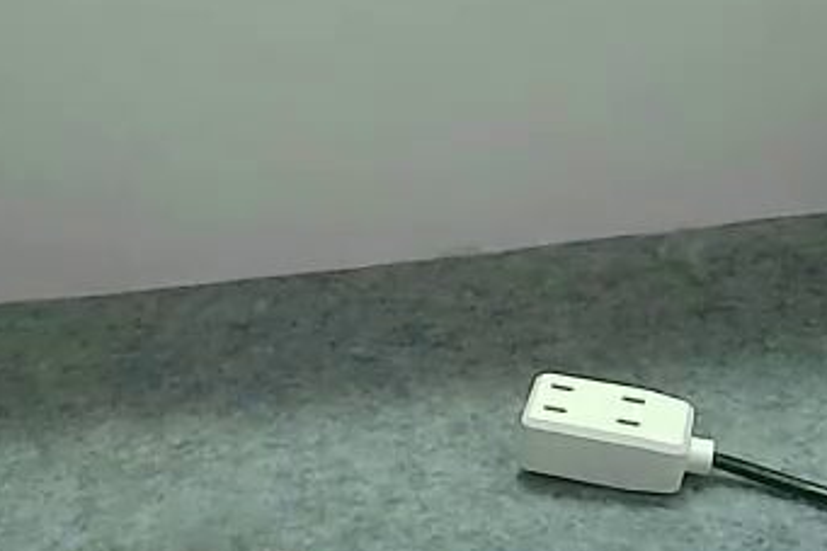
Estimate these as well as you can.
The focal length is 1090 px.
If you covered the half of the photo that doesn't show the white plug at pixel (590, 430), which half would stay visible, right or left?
Right

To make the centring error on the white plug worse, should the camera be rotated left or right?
Left

